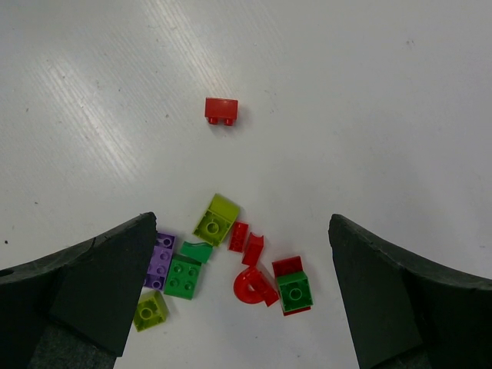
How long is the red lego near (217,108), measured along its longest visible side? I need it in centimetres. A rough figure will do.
3
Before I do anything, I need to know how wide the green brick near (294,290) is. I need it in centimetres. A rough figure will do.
3
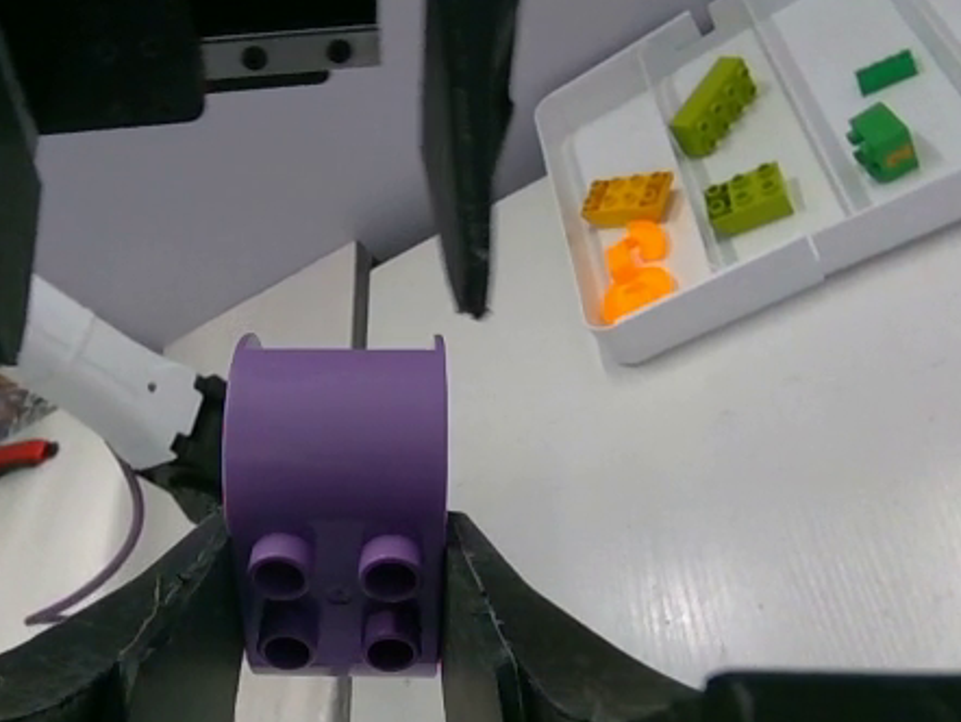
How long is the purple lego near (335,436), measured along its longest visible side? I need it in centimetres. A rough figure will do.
5
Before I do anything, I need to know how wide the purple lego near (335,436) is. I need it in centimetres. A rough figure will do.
3
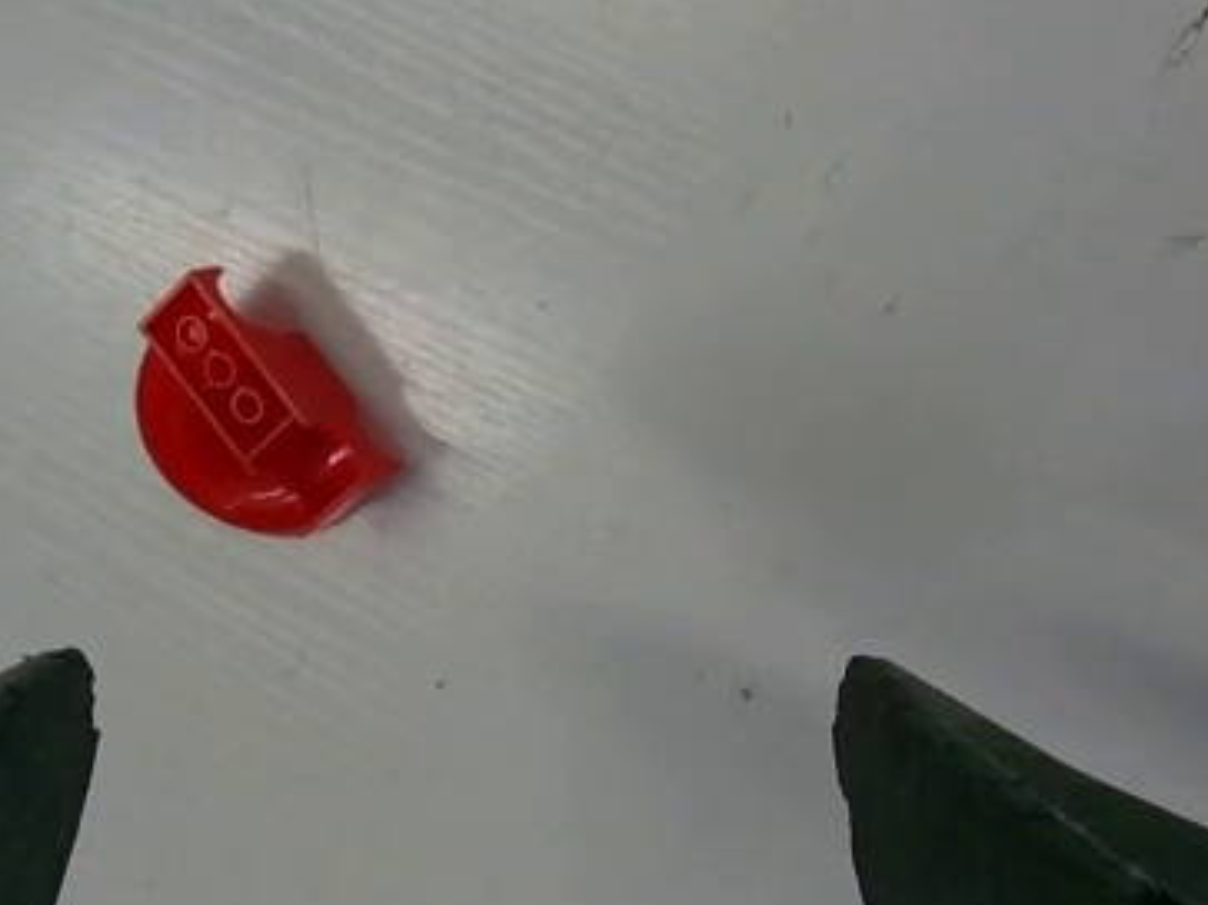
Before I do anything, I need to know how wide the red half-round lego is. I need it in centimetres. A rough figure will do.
5
